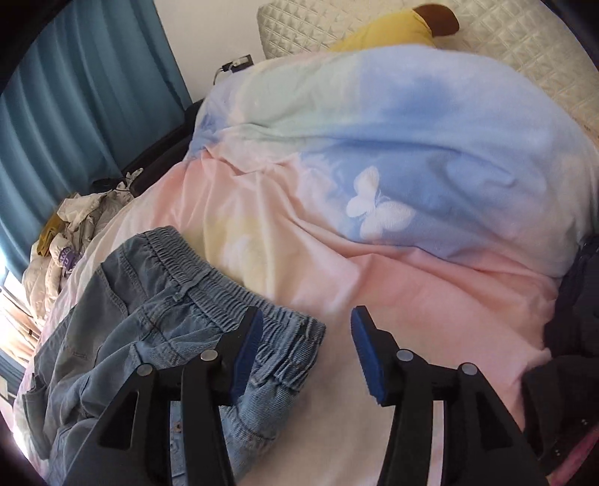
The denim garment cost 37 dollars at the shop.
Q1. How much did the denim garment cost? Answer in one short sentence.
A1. The denim garment cost 37 dollars.

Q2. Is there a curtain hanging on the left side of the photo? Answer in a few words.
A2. Yes, there is.

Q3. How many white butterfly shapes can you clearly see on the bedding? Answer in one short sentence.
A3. There is one white butterfly shape.

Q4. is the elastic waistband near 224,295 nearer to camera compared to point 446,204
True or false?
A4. false

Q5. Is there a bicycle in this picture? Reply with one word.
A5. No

